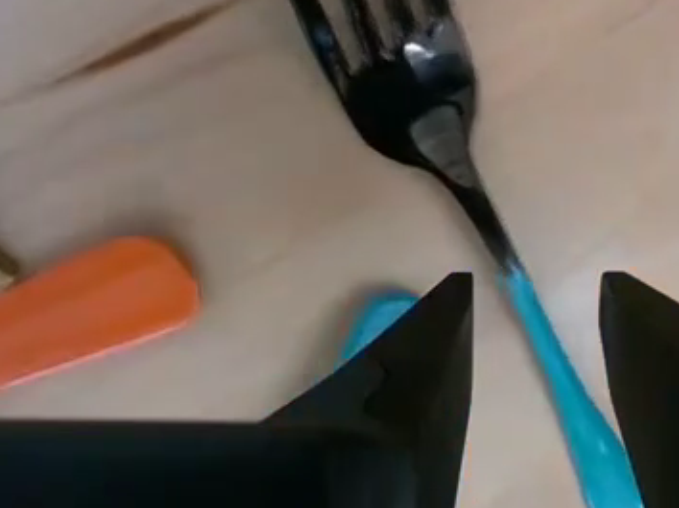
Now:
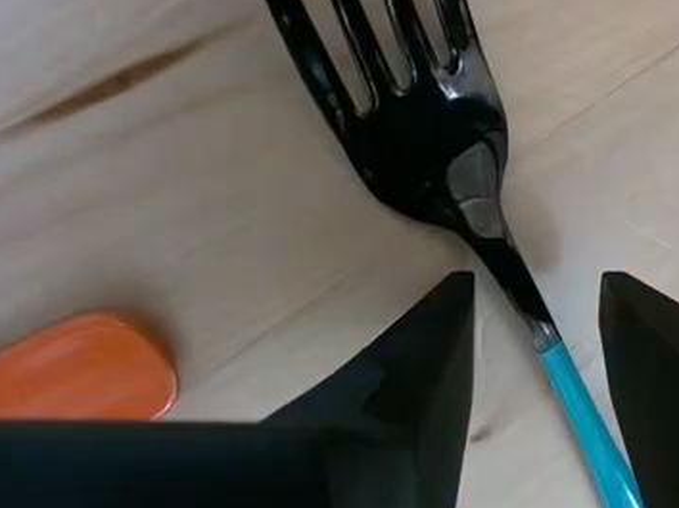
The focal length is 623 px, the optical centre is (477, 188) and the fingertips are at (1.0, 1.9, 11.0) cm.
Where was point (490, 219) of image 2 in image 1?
[462, 166]
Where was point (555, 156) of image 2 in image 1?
[518, 108]
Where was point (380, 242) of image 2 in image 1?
[368, 181]
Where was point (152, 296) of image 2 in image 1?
[177, 222]
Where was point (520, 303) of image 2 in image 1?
[486, 236]
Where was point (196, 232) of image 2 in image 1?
[213, 169]
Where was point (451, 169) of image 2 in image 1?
[429, 118]
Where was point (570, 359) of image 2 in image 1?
[529, 287]
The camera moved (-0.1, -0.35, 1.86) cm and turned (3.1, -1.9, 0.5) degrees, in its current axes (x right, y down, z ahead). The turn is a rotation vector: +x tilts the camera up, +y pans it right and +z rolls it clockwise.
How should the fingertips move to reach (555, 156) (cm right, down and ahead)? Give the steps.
In image 1: (518, 108)
Lens distortion: small
With the camera's turn undone = (518, 108) rotated by (-3.1, 1.9, -0.5) degrees = (538, 141)
Parallax in x = 538 - 555 = -17 px
Pixels from centre = 538 - 477 = 61 px
Depth = (focal length · move right - pixels from centre · move ahead) / parallax = (623 · (-0.1) - 61 · 1.86) / (-17) = (-62.3 - 113.46) / (-17) = -175.76 / (-17) = 10.3 cm
Right of the camera = (x - centre x) · depth / focal length = (555 - 477) · 10.3 / 623 = 1.3 cm
Down from the camera = (y - centre y) · depth / focal length = (156 - 188) · 10.3 / 623 = -0.5 cm
From the fingertips = (right, down, depth) - fingertips = (1.3, -0.5, 10.3) - (1.0, 1.9, 11.0) = (0.3, -2.4, -0.7) cm
Would the fingertips close on that exact spot? no
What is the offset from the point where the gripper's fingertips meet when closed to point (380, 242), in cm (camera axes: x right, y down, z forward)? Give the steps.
In image 1: (368, 181)
Lens distortion: small
With the camera's turn undone = (368, 181) rotated by (-3.1, 1.9, -0.5) degrees = (389, 216)
Parallax in y = 216 - 242 = -26 px
Pixels from centre = 216 - 188 = 28 px
Depth = (focal length · move down - pixels from centre · move ahead) / parallax = (623 · (-0.35) - 28 · 1.86) / (-26) = (-218.05 - 52.08) / (-26) = -270.13 / (-26) = 10.4 cm
Right of the camera = (x - centre x) · depth / focal length = (380 - 477) · 10.4 / 623 = -1.6 cm
Down from the camera = (y - centre y) · depth / focal length = (242 - 188) · 10.4 / 623 = 0.9 cm
From the fingertips = (right, down, depth) - fingertips = (-1.6, 0.9, 10.4) - (1.0, 1.9, 11.0) = (-2.6, -1.0, -0.6) cm
Would the fingertips close on that exact spot? maybe
